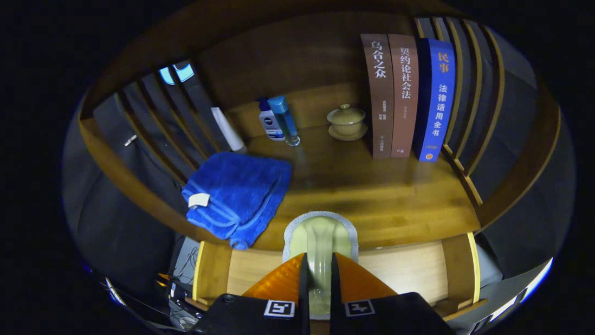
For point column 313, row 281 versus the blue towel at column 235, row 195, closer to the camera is point column 313, row 281.
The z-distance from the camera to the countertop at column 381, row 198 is 25.1 cm.
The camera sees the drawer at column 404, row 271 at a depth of 22.7 cm.
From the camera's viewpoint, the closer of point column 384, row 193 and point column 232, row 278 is point column 384, row 193.
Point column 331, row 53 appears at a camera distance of 29.7 cm.
